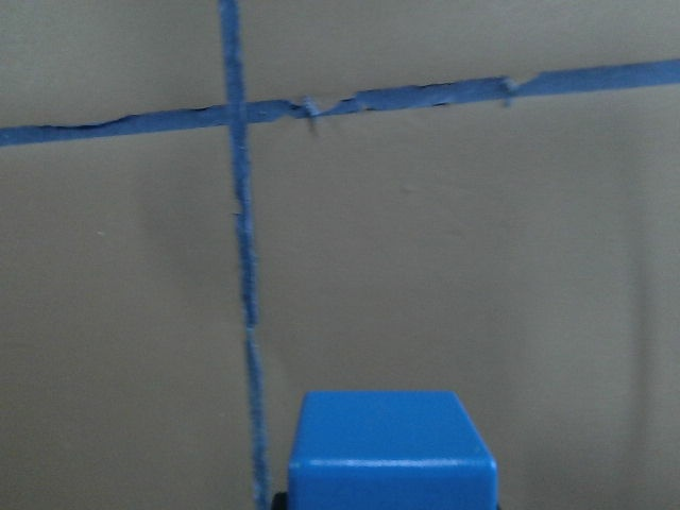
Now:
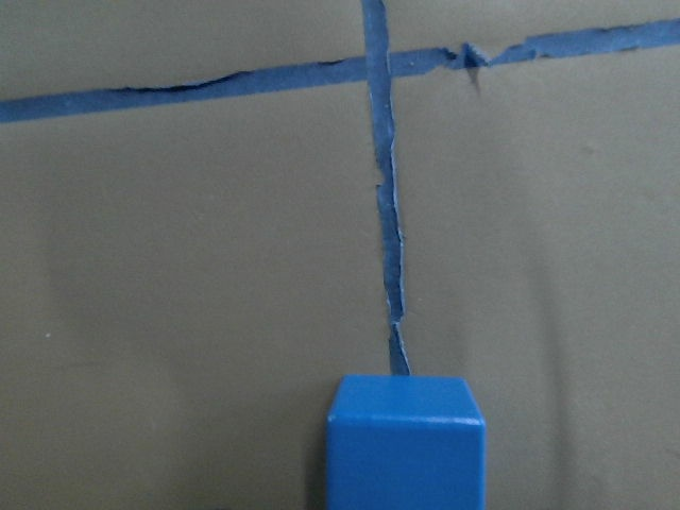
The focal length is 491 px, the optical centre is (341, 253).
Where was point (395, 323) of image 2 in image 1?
[250, 330]
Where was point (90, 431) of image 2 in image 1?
[25, 396]
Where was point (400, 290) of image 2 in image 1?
[252, 301]
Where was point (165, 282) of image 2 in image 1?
[76, 283]
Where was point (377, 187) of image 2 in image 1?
[235, 215]
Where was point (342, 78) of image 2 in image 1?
[209, 122]
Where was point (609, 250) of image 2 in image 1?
[420, 277]
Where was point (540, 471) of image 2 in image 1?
hidden
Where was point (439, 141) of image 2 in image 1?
[284, 179]
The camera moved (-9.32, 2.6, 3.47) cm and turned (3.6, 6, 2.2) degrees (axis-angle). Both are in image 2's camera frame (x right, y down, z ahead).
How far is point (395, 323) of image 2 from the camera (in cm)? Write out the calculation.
In image 1: (250, 330)
Lens distortion: small
With the camera's turn undone = (250, 330) rotated by (-3.6, -6, -2.2) degrees = (198, 369)
Parallax in x = 198 - 395 = -197 px
Pixels from centre = 198 - 341 = -143 px
Depth = (focal length × move right - pixels from centre × move ahead) / parallax = (491 × (-9.32) - (-143) × 3.47) / (-197) = (-4576.12 - (-496.21)) / (-197) = -4079.91 / (-197) = 20.7 cm
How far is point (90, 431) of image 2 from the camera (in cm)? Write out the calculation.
In image 1: (25, 396)
Lens distortion: small
With the camera's turn undone = (25, 396) rotated by (-3.6, -6, -2.2) degrees = (-55, 457)
Parallax in x = -55 - 90 = -145 px
Pixels from centre = -55 - 341 = -396 px
Depth = (focal length × move right - pixels from centre × move ahead) / parallax = (491 × (-9.32) - (-396) × 3.47) / (-145) = (-4576.12 - (-1374.12)) / (-145) = -3202 / (-145) = 22.1 cm
